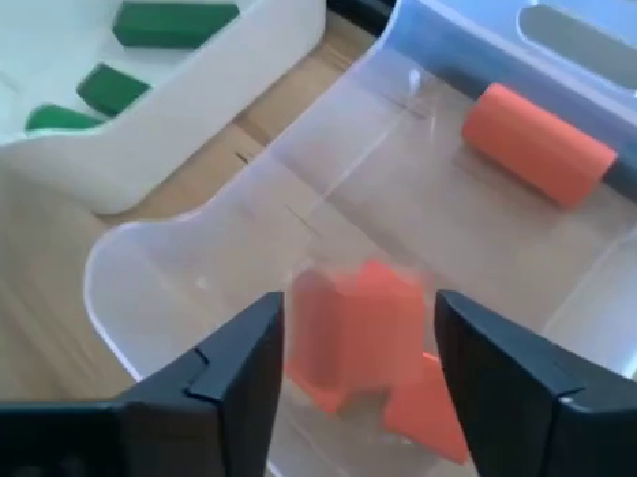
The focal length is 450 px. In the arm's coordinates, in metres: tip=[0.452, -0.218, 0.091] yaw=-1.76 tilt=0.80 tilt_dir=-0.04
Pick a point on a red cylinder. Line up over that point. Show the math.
Red cylinder: pixel (538, 142)
Where the gripper would land: (379, 364)
Error right in the image ~ 0.075 m
Error up in the image ~ 0.089 m
Image right, in the arm's axes = (cos(yaw), sin(yaw)) = (cos(-1.76), sin(-1.76)) = (-0.188, -0.982)
Image up, in the arm's axes = (-sin(yaw), cos(yaw)) = (0.982, -0.188)
Move = error right * image right + error up * image up = 0.075 * (-0.188, -0.982) + 0.089 * (0.982, -0.188) = (0.073, -0.090) m
Goal = tip + move = (0.452, -0.218) + (0.073, -0.090) = (0.525, -0.308) m
Length of the move = sqrt(0.073**2 + (-0.090)**2) = 0.116 m
Lined up before moving (within 0.02 m)? 0.116 >= 0.02, so no
